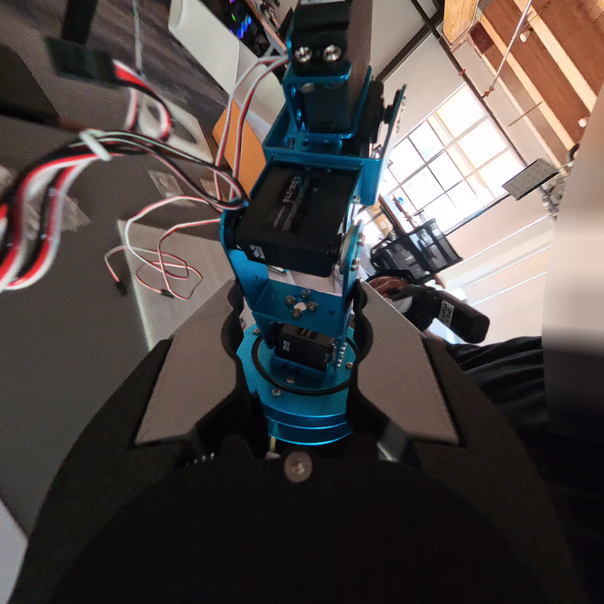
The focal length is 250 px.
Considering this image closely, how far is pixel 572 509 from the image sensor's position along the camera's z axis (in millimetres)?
249

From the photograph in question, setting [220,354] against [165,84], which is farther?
[165,84]

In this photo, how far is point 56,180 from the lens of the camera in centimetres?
9.5

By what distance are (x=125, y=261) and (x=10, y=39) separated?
0.312 meters

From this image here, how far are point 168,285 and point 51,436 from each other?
0.156 m

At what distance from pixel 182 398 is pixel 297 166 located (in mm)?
93

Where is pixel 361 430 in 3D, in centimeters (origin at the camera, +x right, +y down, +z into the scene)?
(1.8, 3.8, 7.5)

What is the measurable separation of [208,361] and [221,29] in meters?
0.704

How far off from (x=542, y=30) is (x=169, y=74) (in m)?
4.366

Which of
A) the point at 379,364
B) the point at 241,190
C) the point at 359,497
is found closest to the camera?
the point at 359,497

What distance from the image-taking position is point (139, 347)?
23.6cm

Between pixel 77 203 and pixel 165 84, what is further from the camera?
pixel 165 84

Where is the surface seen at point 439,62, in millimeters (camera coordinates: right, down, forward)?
(2678, -4670, 4947)

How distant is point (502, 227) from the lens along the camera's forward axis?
189.65 inches

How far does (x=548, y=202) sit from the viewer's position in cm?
443.3

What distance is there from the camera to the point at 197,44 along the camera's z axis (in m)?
0.542

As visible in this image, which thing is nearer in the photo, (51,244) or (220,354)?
(220,354)

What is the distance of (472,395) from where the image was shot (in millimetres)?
71

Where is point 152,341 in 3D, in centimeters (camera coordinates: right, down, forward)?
(-14.3, 3.7, 24.4)

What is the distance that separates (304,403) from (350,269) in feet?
0.272

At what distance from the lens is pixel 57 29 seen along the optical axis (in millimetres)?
1359

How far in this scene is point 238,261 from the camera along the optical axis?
4.44 inches

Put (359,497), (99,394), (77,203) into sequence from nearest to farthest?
(359,497)
(99,394)
(77,203)
